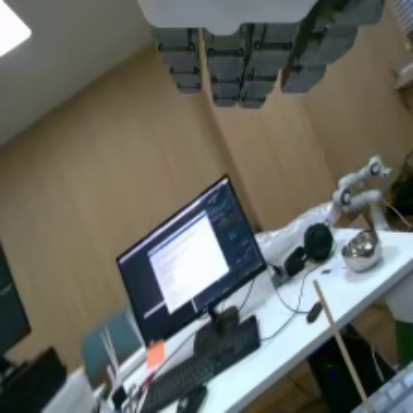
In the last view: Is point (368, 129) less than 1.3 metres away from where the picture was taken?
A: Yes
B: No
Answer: B: No
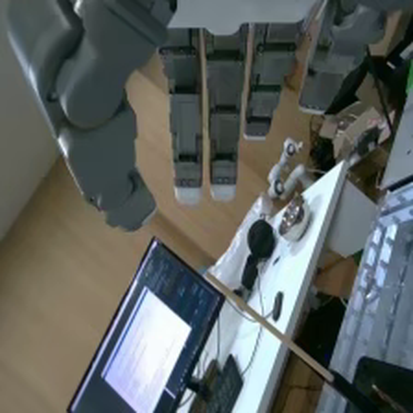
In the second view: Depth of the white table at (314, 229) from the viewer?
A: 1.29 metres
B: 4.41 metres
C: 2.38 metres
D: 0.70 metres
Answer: D: 0.70 metres
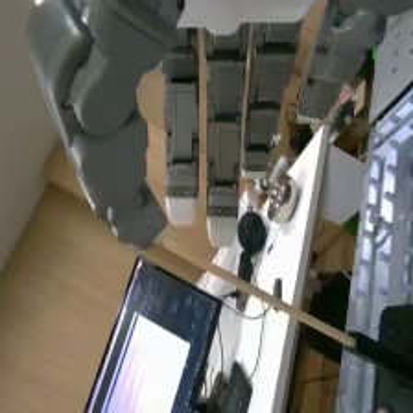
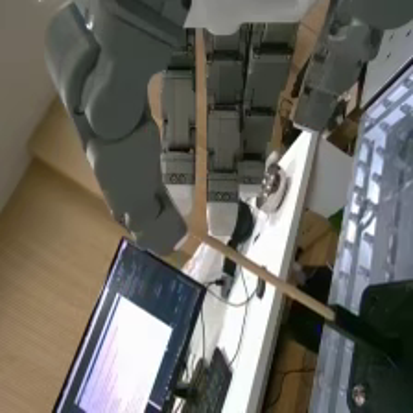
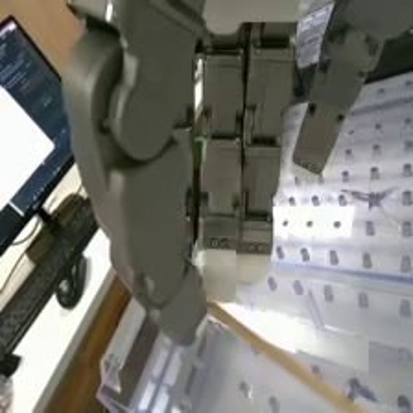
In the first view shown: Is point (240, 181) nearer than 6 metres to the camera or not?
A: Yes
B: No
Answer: A: Yes
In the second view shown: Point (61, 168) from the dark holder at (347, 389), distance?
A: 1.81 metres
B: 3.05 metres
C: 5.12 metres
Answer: B: 3.05 metres
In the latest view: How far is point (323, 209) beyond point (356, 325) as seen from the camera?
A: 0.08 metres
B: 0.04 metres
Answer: A: 0.08 metres
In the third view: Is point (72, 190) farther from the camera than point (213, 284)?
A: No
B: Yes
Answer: B: Yes
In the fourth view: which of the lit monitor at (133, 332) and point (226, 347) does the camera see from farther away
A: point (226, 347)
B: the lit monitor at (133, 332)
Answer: B: the lit monitor at (133, 332)
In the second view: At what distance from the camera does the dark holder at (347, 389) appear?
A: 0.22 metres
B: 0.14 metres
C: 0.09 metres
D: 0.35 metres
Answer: A: 0.22 metres
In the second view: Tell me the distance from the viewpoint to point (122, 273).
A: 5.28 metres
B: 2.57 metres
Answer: B: 2.57 metres
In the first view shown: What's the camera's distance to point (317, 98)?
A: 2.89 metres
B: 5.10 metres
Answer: A: 2.89 metres
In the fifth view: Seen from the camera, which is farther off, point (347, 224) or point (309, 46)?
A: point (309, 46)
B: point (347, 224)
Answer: A: point (309, 46)
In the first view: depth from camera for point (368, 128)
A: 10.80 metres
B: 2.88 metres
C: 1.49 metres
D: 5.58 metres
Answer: B: 2.88 metres
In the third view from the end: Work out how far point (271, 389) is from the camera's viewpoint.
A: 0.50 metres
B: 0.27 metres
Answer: A: 0.50 metres
